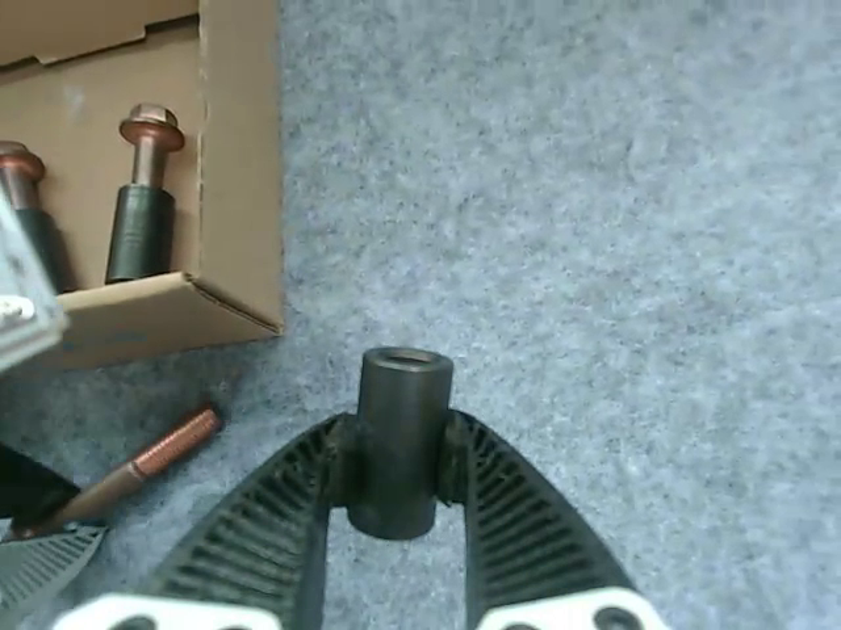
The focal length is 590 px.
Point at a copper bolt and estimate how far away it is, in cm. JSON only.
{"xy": [150, 127], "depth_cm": 20.6}
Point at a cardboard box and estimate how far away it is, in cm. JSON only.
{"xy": [205, 66], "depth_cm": 16.5}
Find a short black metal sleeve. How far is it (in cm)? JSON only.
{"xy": [145, 217], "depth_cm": 19.7}
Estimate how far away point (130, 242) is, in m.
0.194
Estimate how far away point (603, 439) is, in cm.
16.5
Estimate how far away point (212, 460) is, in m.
0.187
